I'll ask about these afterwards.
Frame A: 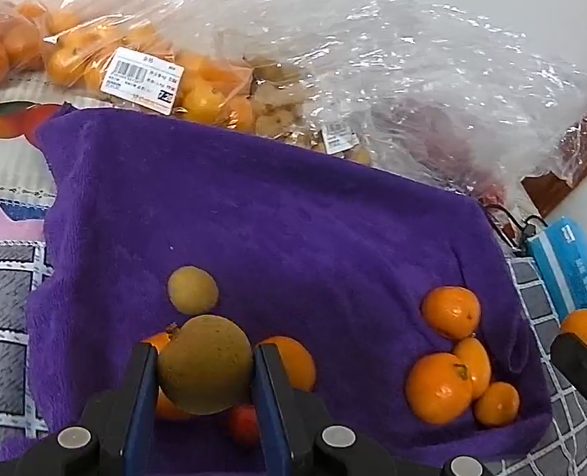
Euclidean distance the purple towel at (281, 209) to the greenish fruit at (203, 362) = 0.193 meters
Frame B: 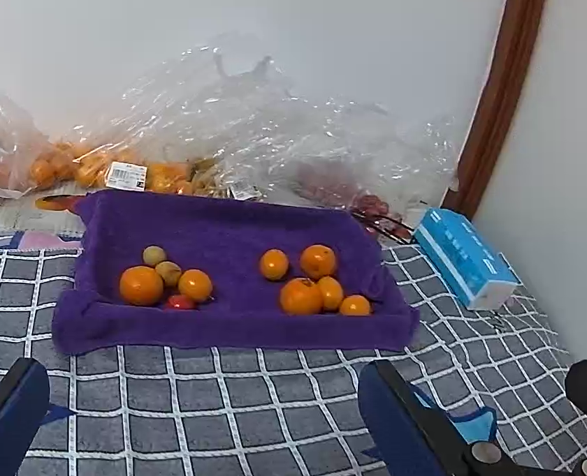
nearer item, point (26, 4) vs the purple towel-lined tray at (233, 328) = the purple towel-lined tray at (233, 328)
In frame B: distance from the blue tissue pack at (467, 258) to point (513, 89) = 0.403 meters
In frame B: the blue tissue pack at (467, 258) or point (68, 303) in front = point (68, 303)
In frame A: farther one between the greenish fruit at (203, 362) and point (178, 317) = point (178, 317)
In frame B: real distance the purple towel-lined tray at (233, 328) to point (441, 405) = 0.224 meters
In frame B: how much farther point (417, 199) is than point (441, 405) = 0.381 meters
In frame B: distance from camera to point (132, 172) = 0.535 meters
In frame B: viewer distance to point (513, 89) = 0.717 meters
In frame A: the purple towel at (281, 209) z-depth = 0.292 meters
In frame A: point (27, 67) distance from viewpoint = 0.265 meters
